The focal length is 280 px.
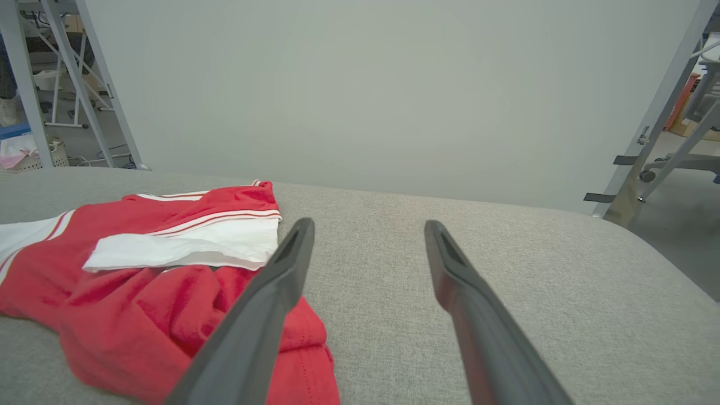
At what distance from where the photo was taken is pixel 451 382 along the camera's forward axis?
18.6 cm

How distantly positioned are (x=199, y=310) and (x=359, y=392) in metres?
0.113

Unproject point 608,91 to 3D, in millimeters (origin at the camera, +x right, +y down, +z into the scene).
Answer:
(477, -211, 507)

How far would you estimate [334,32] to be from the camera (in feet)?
1.721

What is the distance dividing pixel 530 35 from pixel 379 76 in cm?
28.0

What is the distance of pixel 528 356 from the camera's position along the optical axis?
5.7 cm

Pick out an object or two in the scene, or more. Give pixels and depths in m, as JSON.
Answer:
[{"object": "plain pale wall", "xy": [360, 84], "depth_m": 0.569}, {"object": "bunched red hem", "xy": [141, 304], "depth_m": 0.148}]

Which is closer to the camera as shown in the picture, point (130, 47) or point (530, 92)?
point (530, 92)

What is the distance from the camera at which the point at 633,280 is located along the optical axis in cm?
28.5

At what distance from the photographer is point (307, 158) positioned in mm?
673

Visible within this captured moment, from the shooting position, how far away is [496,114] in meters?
0.561

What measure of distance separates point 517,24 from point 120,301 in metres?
0.644

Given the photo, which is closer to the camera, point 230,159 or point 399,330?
point 399,330

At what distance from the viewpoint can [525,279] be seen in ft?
0.897

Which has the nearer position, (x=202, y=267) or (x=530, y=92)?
(x=202, y=267)

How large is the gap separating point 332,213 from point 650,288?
1.189 feet

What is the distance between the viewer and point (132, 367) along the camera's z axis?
13.3 centimetres

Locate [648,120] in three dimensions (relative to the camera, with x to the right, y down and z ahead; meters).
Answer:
(0.575, -0.161, 0.521)
